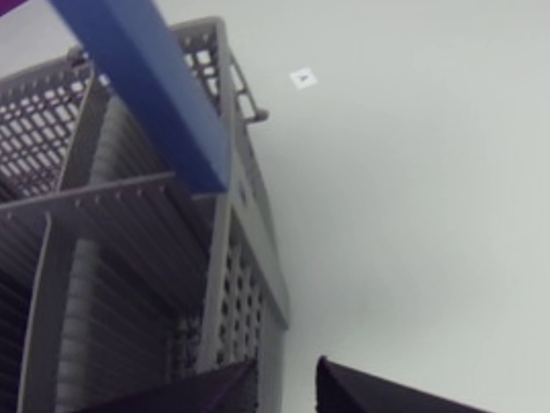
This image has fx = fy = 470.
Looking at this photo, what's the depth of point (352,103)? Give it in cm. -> 29.1 centimetres.
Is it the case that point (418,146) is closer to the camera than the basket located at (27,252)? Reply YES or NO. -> NO
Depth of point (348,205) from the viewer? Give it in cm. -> Roughly 25.1 centimetres from the viewpoint.
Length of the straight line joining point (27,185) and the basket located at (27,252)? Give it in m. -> It comes to 0.094 metres.
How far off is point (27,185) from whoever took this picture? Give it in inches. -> Roughly 10.4 inches from the viewpoint.
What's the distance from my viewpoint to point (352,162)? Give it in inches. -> About 10.5 inches.
